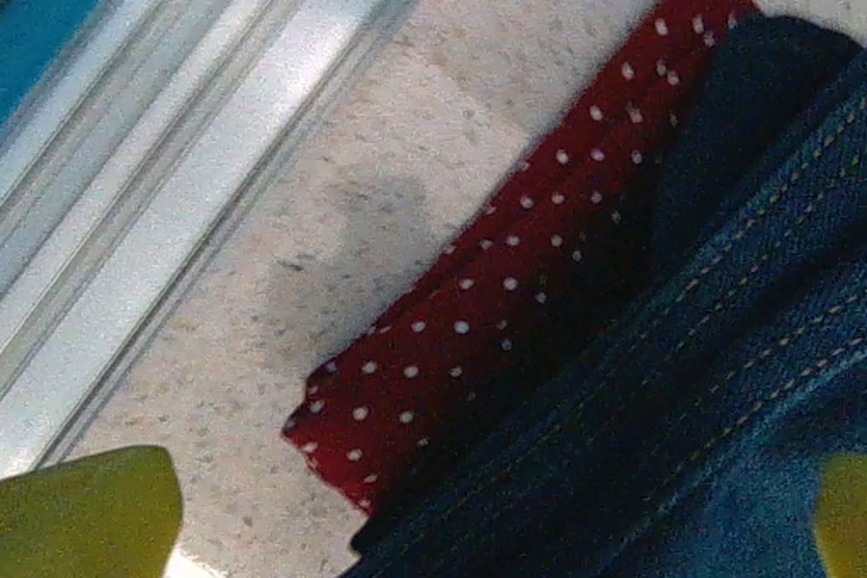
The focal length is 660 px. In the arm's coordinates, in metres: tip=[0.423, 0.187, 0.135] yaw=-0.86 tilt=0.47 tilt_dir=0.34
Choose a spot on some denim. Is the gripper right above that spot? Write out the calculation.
Denim: pixel (842, 311)
Spot straight below the gripper: (430, 345)
Error right in the image ≈ 0.076 m
Error up in the image ≈ 0.019 m
Image right, in the arm's axes = (cos(yaw), sin(yaw)) = (cos(-0.86), sin(-0.86)) = (0.652, -0.758)
Image up, in the arm's axes = (-sin(yaw), cos(yaw)) = (0.758, 0.652)
Move = error right · image right + error up · image up = 0.076 · (0.652, -0.758) + 0.019 · (0.758, 0.652) = (0.064, -0.045) m
Target = tip + move = (0.423, 0.187) + (0.064, -0.045) = (0.487, 0.142) m
Distance to move = √(0.064² + (-0.045)²) = 0.078 m
Lined up (within 0.02 m)? 0.078 ≥ 0.02, so no
